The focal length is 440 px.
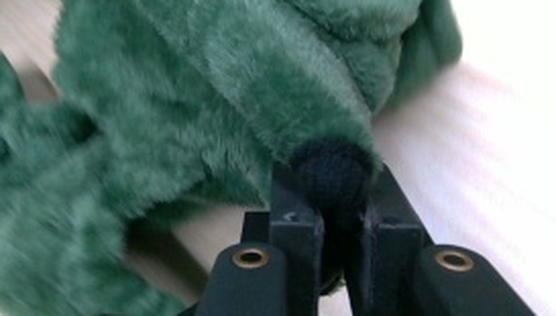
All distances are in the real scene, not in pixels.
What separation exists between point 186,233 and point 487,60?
159 mm

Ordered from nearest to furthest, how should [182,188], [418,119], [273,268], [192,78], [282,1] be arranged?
[273,268] < [282,1] < [192,78] < [182,188] < [418,119]

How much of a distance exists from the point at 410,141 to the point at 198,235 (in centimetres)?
9.8

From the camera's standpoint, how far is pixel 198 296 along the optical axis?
17.1cm

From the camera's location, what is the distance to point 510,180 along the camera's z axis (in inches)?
7.00

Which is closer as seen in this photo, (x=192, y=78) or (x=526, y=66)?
(x=192, y=78)

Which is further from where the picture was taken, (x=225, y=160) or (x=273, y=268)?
(x=225, y=160)

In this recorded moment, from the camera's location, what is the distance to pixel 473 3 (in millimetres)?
224

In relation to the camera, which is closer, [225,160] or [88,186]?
[225,160]

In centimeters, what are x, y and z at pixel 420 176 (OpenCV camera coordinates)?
(5.9, 0.8, 18.3)

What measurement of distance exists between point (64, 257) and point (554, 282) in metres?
0.169

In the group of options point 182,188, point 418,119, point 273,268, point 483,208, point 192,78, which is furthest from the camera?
point 418,119

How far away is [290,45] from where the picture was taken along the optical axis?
3.43 inches

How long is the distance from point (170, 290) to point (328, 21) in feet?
0.406

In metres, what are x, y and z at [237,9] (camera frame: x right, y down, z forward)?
(-0.008, -0.031, 0.091)

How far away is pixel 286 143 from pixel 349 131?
0.50 inches

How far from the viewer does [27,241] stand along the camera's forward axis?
0.143 m

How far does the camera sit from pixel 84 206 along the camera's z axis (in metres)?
0.149

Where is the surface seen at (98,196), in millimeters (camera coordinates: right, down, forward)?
(-62, 13, 153)

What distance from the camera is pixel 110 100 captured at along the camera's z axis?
0.443 feet

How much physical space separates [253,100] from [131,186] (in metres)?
0.073

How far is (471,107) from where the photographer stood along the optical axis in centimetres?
19.6

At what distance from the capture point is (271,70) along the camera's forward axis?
0.086 meters
